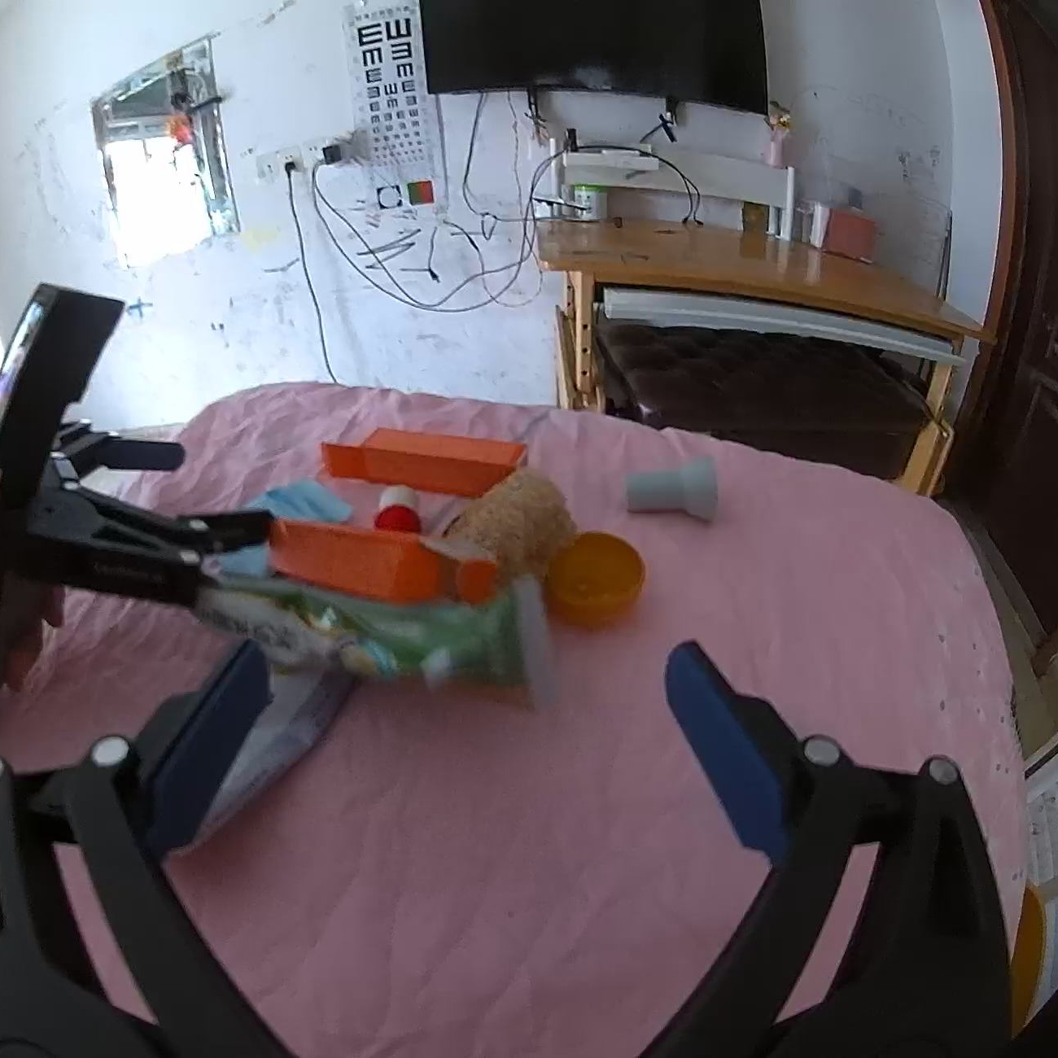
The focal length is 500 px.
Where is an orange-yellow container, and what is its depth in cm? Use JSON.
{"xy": [373, 563], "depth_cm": 17.2}
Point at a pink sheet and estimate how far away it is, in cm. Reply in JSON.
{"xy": [468, 876], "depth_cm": 12.5}
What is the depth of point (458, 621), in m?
0.160
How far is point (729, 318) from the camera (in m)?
0.785
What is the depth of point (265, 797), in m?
0.147
